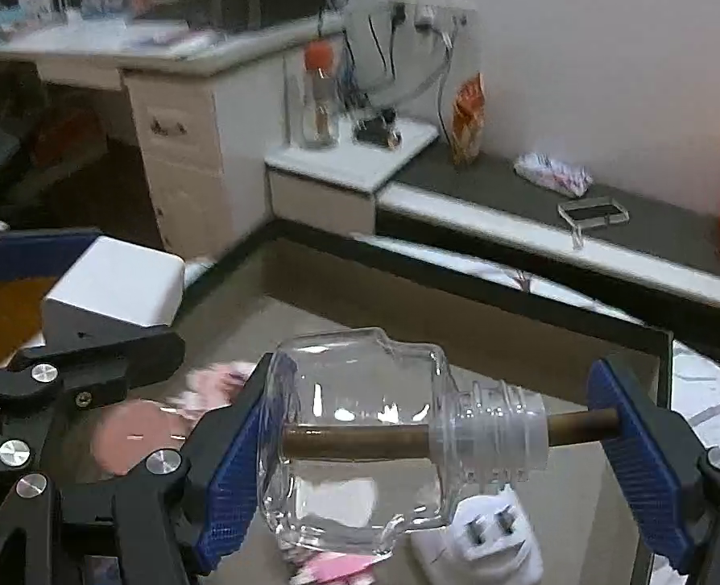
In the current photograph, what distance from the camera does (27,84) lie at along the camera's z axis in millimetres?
1672

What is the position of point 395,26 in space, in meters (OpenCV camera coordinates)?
(0.075, -0.679, 1.150)

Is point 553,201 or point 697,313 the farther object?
point 553,201

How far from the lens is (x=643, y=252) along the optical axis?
0.899 m

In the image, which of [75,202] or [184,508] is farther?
[75,202]

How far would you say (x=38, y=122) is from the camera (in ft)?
5.465

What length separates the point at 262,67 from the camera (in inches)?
39.83

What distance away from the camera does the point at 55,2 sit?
165.7 cm

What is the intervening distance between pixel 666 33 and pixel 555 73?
29.2 centimetres

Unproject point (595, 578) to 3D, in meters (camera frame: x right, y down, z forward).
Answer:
(0.104, 0.141, 0.190)

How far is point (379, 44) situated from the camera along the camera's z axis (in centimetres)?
120.3

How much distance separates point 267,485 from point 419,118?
4.239 feet

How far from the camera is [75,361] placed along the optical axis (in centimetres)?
11.7

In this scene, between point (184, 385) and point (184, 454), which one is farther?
point (184, 385)

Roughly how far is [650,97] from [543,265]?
0.495 metres

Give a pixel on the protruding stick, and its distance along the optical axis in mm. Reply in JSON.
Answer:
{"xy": [581, 420], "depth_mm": 92}

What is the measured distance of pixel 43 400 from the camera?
0.331ft

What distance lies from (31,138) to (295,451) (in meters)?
2.020

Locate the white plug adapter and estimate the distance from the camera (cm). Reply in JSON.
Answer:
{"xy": [482, 560], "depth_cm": 16.7}

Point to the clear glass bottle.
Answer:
[360, 432]
